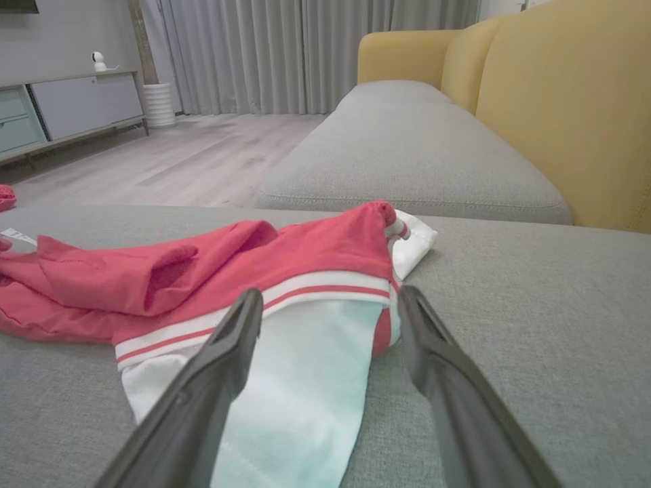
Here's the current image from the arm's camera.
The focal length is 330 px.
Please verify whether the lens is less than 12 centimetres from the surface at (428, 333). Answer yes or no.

Yes

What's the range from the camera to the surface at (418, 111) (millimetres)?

Around 1138 millimetres

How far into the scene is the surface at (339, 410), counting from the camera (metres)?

Around 0.16 metres

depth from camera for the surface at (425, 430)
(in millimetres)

Around 154 millimetres

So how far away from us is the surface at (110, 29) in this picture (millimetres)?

Around 2800 millimetres

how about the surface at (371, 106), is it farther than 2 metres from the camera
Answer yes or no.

No

